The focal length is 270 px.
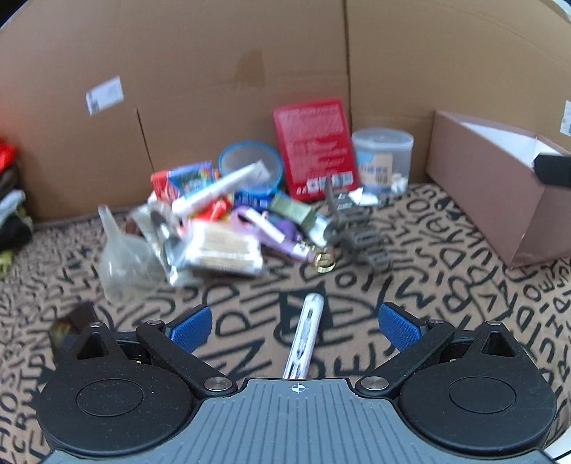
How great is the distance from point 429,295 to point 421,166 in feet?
0.965

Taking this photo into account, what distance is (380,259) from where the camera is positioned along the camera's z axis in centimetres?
23.1

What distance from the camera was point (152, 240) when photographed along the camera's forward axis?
0.923 feet

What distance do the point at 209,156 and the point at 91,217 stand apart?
0.278m

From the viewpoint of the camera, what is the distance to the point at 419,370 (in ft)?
0.219

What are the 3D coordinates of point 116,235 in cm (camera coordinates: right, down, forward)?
(-19.1, -0.7, 23.9)

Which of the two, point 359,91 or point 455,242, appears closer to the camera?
point 455,242

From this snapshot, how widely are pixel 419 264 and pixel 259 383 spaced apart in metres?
0.243

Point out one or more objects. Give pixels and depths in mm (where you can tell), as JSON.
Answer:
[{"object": "tall cardboard wall", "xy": [214, 71], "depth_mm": 320}, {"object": "clear plastic bag", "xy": [123, 257]}, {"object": "white tube", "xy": [305, 339], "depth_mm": 192}, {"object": "gold ring", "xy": [325, 262]}, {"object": "clear tub", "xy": [384, 157]}, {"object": "red booklet", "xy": [316, 148], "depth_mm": 353}]

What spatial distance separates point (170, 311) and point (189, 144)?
0.890ft

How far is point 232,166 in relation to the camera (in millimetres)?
381

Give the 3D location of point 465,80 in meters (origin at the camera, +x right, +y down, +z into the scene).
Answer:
(0.292, -0.278, 0.327)

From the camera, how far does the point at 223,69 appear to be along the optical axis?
31.9 centimetres

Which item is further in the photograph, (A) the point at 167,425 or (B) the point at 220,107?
(B) the point at 220,107

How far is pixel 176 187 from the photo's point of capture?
0.339 meters

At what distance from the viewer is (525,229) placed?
0.674ft

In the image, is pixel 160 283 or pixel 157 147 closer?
pixel 160 283

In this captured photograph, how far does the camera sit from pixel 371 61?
32.4 centimetres
